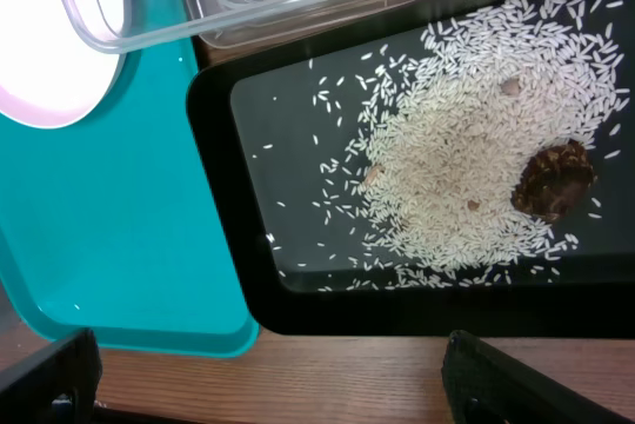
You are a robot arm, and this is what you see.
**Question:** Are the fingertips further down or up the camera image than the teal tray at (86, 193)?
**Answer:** The fingertips are further down in the camera image.

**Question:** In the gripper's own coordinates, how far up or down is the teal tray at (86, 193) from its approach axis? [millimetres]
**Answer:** The up/down offset of the teal tray at (86, 193) from the tool axis, in the end effector's frame, is 58 mm down.

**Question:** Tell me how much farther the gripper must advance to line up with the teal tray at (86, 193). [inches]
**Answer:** 9.7 in more.

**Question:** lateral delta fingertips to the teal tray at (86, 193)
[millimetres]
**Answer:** 168 mm left to line up with the teal tray at (86, 193).

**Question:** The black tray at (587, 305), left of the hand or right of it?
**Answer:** Going by the photo, right.

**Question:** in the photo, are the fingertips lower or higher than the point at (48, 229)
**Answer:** In the photo, the fingertips appear lower than the point at (48, 229).

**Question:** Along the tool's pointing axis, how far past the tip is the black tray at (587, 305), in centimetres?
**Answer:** Close to 10.9 cm.

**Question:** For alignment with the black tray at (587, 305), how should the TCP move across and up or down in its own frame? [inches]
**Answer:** To center the black tray at (587, 305) on the tool axis, the gripper moves 7.4 in right and 2.9 in down.

